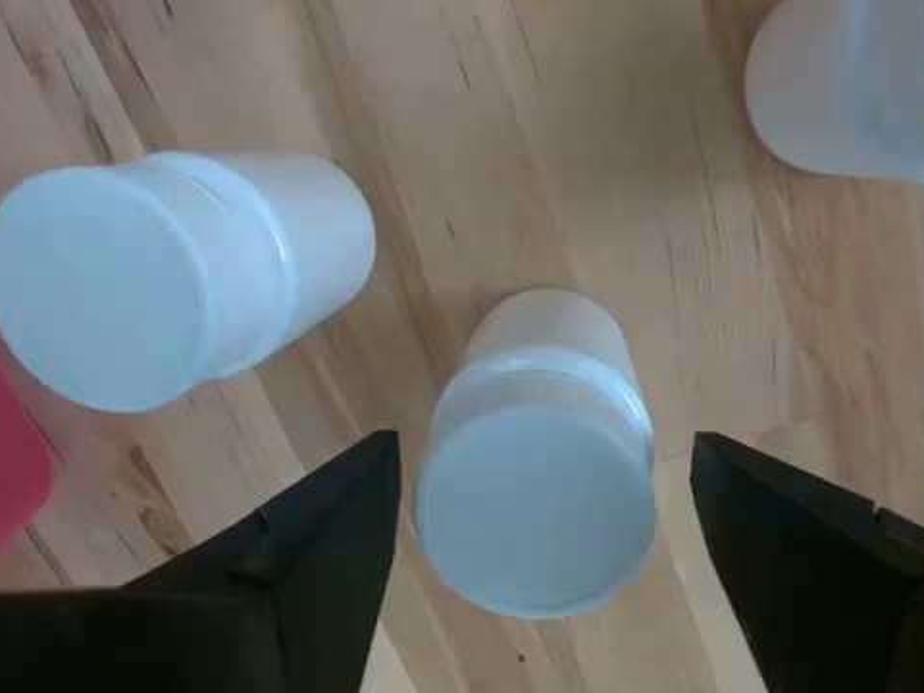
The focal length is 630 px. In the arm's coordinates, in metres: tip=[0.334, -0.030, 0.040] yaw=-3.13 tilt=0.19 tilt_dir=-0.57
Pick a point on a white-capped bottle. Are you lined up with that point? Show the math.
White-capped bottle: at (539, 453)
Spot straight below the gripper: (557, 452)
Offset right in the image ≈ -0.001 m
Offset up in the image ≈ 0.009 m
Image right, in the arm's axes = (cos(yaw), sin(yaw)) = (cos(-3.13), sin(-3.13)) = (-1.000, -0.012)
Image up, in the arm's axes = (-sin(yaw), cos(yaw)) = (0.012, -1.000)
Move = offset right × image right + offset up × image up = -0.001 × (-1.000, -0.012) + 0.009 × (0.012, -1.000) = (0.001, -0.009) m
New position = tip + move = (0.334, -0.030) + (0.001, -0.009) = (0.335, -0.039) m
Distance to move = √(0.001² + (-0.009)²) = 0.009 m
Lined up (within 0.02 m)? 0.009 < 0.02, so yes
